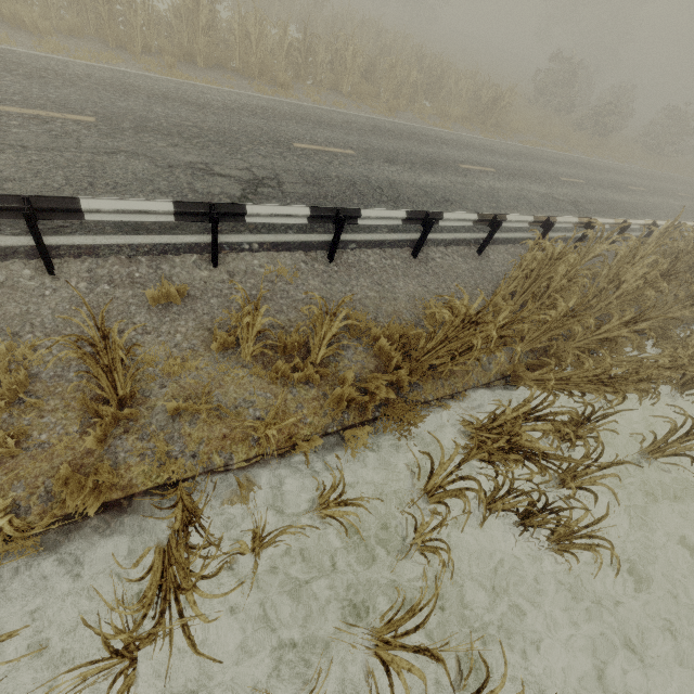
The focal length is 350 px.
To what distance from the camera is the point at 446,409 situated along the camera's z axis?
5.25 metres

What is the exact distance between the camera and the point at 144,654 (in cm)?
305

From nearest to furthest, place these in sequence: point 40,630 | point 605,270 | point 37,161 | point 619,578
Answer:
1. point 40,630
2. point 619,578
3. point 37,161
4. point 605,270

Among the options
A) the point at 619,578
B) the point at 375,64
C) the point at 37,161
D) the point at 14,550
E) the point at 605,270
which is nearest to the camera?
the point at 14,550

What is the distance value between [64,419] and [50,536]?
3.43ft

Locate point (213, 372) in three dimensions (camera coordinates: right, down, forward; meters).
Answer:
(-1.64, 0.31, 4.25)

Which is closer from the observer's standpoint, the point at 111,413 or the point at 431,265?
the point at 111,413

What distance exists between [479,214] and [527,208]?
4395mm

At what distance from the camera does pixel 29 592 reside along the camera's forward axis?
3.02m

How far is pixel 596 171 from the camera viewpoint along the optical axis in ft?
56.8

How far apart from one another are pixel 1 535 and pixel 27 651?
1.10 meters

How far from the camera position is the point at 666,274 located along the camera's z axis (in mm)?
7785

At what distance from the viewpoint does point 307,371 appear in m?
4.39

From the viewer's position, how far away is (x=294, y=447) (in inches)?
164

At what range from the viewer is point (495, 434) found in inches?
182

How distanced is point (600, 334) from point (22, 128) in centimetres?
1075

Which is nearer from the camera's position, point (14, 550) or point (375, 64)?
point (14, 550)

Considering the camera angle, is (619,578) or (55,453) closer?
(55,453)

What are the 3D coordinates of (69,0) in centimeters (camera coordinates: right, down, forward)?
(-817, -1021, 1023)

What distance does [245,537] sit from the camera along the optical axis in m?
3.85

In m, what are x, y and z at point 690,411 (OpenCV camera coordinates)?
(7.89, 1.48, 7.98)

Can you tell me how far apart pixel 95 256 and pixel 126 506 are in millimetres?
3445
